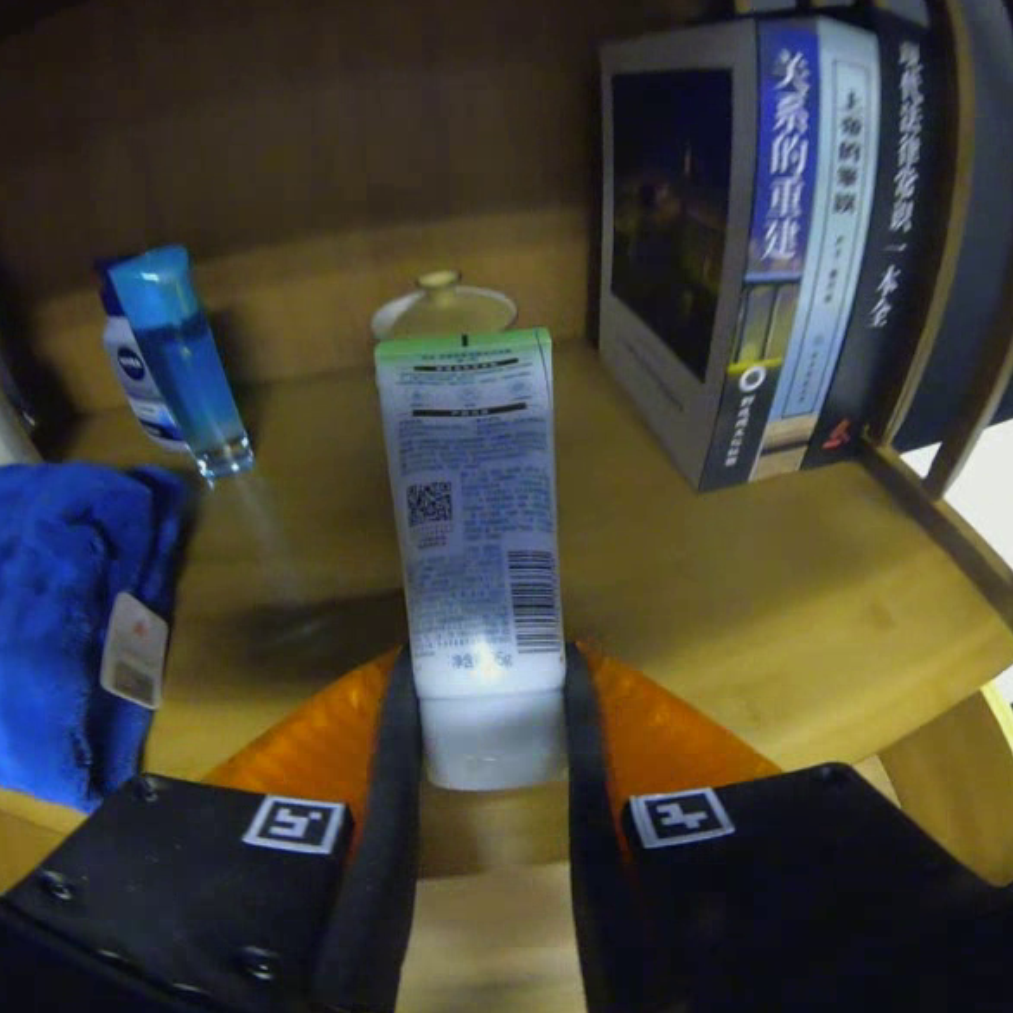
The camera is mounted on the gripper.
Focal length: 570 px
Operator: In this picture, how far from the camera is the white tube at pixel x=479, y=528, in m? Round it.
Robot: Close to 0.12 m.
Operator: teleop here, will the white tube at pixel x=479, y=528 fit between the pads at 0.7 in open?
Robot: No
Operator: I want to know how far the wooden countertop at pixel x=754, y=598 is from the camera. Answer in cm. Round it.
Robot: 22 cm.
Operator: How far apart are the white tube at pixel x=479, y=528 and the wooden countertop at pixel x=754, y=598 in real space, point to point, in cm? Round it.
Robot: The distance is about 17 cm.
